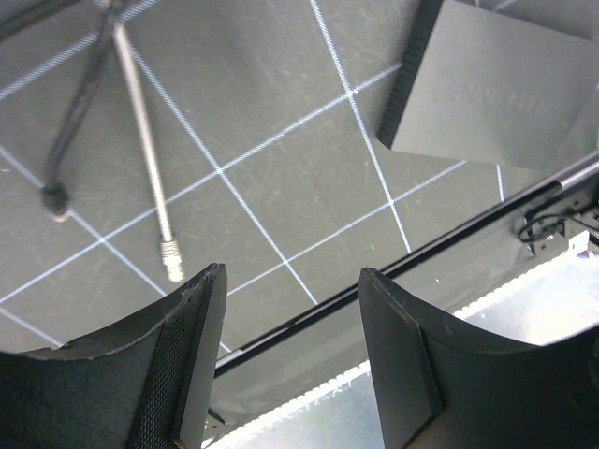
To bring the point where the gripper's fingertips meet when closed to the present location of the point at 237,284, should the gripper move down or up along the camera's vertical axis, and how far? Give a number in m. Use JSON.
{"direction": "down", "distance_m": 0.035}

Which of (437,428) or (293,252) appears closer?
(437,428)

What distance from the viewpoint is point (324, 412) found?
19.36 inches

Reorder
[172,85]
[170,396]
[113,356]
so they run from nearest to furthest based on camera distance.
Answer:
[113,356]
[170,396]
[172,85]

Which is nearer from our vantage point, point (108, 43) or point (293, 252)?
point (108, 43)

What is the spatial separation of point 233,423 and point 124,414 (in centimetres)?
44.5

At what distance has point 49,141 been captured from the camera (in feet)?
0.75

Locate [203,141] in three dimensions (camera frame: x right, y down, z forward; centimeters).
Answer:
(-6.7, -5.9, 25.5)

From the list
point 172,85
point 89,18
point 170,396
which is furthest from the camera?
point 172,85

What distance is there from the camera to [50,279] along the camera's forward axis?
0.933ft

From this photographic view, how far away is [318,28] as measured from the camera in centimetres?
23.3

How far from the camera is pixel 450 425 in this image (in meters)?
0.07

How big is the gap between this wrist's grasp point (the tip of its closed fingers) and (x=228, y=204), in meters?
0.15

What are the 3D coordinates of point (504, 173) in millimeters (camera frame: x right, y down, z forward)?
(191, -50, 342)

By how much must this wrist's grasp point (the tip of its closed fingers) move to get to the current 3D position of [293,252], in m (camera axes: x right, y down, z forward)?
(-0.003, 0.005, 0.181)

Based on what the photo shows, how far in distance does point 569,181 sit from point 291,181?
290 mm

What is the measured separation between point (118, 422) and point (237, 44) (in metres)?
0.22

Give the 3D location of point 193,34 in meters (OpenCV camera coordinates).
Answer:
(-0.064, -0.115, 0.217)

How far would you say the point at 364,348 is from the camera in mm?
430

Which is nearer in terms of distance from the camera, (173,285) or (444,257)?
(173,285)

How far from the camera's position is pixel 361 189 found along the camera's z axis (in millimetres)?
311

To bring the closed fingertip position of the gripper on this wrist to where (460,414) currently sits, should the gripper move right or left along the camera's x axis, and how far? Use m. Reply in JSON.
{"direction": "right", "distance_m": 0.031}

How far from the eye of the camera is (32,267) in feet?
0.90

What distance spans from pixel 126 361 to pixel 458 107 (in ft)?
0.88

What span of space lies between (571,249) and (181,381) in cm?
48.2

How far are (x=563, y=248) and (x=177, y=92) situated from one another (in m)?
0.44

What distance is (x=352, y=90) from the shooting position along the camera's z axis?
0.26 m
